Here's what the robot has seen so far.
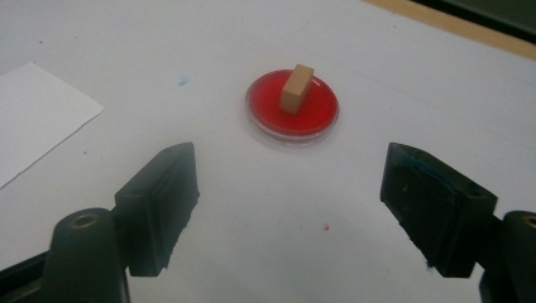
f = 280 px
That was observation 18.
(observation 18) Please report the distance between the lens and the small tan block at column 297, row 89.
roughly 20.9 centimetres
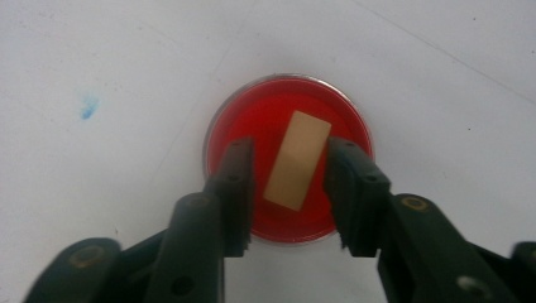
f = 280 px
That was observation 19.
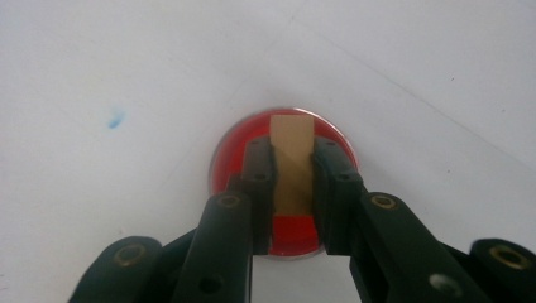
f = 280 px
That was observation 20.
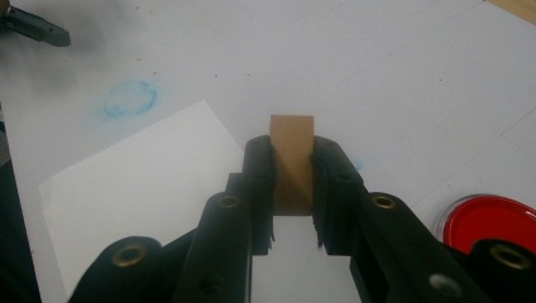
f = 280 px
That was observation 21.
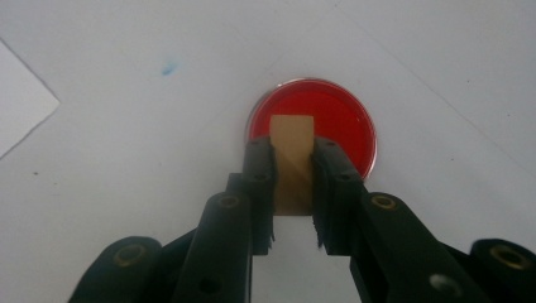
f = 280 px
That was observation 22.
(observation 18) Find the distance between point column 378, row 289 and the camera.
roughly 16.8 centimetres
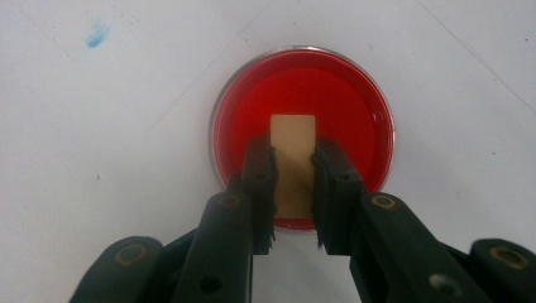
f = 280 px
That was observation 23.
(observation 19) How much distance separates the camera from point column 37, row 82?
roughly 13.8 centimetres
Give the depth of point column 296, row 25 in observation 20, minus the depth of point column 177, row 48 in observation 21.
-11.0 centimetres
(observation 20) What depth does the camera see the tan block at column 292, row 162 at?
roughly 9.9 centimetres
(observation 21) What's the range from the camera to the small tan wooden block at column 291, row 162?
roughly 10.0 centimetres
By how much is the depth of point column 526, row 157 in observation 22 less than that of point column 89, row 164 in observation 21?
3.2 centimetres
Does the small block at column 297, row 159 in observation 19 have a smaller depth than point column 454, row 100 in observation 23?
yes
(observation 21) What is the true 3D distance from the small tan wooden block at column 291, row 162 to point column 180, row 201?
roughly 12.9 centimetres
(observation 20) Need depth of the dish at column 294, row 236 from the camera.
roughly 13.8 centimetres
